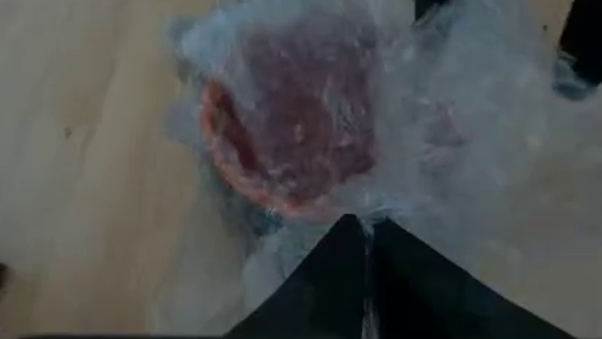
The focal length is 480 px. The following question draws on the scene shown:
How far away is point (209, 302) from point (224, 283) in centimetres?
1.2

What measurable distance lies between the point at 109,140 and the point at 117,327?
0.110 meters

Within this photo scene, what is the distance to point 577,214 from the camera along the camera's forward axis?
25.0cm

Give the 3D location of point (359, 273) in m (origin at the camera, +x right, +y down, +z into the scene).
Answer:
(0.010, 0.017, 0.078)

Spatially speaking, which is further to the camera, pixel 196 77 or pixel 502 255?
pixel 502 255

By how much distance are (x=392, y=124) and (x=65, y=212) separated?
0.214 metres

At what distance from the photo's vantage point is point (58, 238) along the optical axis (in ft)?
0.869

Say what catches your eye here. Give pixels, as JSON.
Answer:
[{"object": "bubble wrap", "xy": [462, 136]}]

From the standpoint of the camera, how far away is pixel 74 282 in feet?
0.832

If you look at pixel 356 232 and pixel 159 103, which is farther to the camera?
pixel 159 103

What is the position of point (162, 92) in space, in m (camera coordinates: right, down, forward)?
(-0.087, -0.049, 0.304)

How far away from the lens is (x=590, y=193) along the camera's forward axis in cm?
25.4

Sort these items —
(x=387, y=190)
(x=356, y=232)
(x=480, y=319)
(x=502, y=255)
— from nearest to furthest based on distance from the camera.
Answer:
(x=480, y=319) → (x=356, y=232) → (x=387, y=190) → (x=502, y=255)

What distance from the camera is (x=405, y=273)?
0.250ft

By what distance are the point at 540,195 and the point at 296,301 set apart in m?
0.231

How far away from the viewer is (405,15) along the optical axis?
15.1 cm

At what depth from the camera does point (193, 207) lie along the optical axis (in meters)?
0.267

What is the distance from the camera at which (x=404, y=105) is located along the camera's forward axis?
0.430ft
